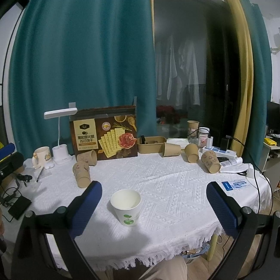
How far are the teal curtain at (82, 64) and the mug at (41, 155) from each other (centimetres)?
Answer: Somewhere around 53.3 cm.
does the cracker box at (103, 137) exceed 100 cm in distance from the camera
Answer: Nope.
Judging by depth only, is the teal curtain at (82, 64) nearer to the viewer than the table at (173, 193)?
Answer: Nope.
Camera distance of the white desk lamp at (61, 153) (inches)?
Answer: 25.5 in, roughly.
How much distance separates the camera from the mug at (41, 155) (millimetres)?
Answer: The mug at (41, 155) sits about 566 mm away.
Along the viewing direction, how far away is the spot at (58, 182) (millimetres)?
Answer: Close to 471 mm.
